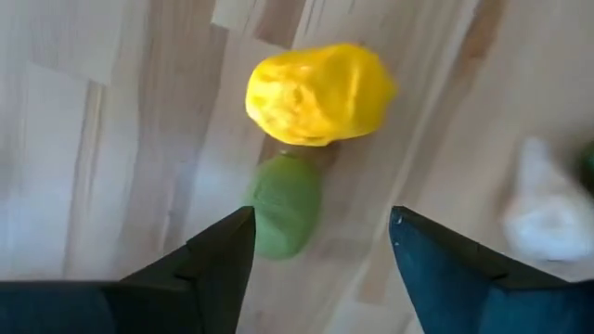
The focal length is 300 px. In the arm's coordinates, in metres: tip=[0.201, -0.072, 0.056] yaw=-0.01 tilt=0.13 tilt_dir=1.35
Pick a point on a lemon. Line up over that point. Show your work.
Lemon: pixel (318, 95)
Where the gripper would land: (315, 183)
Error right in the image ≈ -0.001 m
Error up in the image ≈ 0.045 m
Image right, in the arm's axes = (cos(yaw), sin(yaw)) = (cos(-0.01), sin(-0.01)) = (1.000, -0.010)
Image up, in the arm's axes = (-sin(yaw), cos(yaw)) = (0.010, 1.000)
Move = error right * image right + error up * image up = -0.001 * (1.000, -0.010) + 0.045 * (0.010, 1.000) = (-0.001, 0.045) m
New position = tip + move = (0.201, -0.072) + (-0.001, 0.045) = (0.200, -0.027) m
Length of the move = sqrt((-0.001)^2 + 0.045^2) = 0.045 m
Lined up before moving (within 0.02 m)? 0.045 >= 0.02, so no
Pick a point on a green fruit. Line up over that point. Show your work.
Green fruit: pixel (284, 216)
Where the gripper would land: (315, 183)
Error right in the image ≈ -0.016 m
Error up in the image ≈ -0.010 m
Image right, in the arm's axes = (cos(yaw), sin(yaw)) = (cos(-0.01), sin(-0.01)) = (1.000, -0.010)
Image up, in the arm's axes = (-sin(yaw), cos(yaw)) = (0.010, 1.000)
Move = error right * image right + error up * image up = -0.016 * (1.000, -0.010) + (-0.010) * (0.010, 1.000) = (-0.016, -0.010) m
New position = tip + move = (0.201, -0.072) + (-0.016, -0.010) = (0.185, -0.082) m
Length of the move = sqrt((-0.016)^2 + (-0.010)^2) = 0.019 m
Lined up before moving (within 0.02 m)? 0.019 < 0.02, so yes
